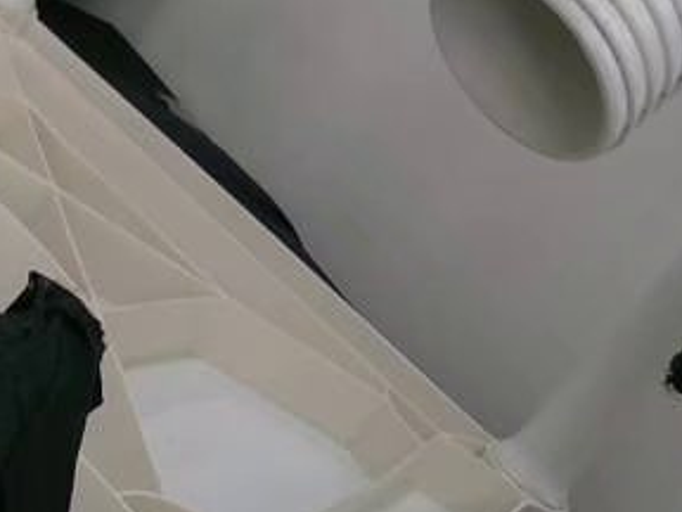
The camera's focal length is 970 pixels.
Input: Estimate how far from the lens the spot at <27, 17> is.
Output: About 556 millimeters
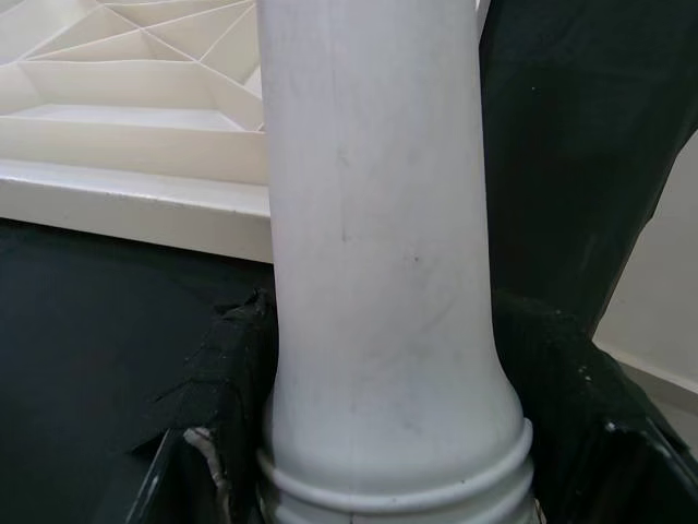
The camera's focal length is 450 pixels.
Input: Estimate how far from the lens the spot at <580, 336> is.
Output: About 70 millimeters
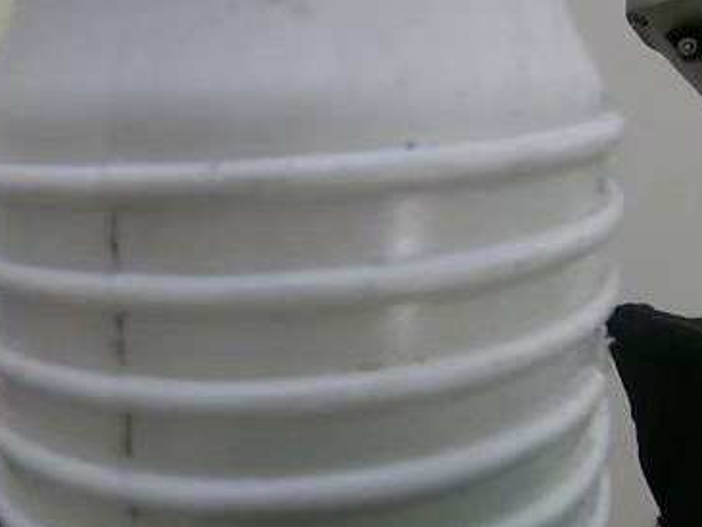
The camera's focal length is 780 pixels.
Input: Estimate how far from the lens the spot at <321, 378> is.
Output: About 57 millimeters
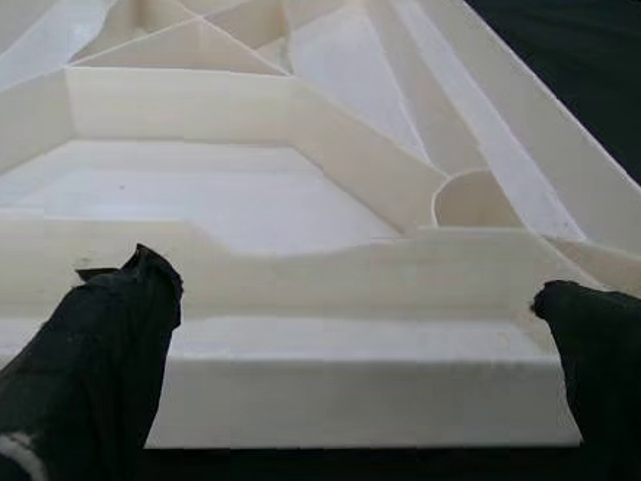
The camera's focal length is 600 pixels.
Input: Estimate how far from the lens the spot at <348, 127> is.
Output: About 231 millimeters
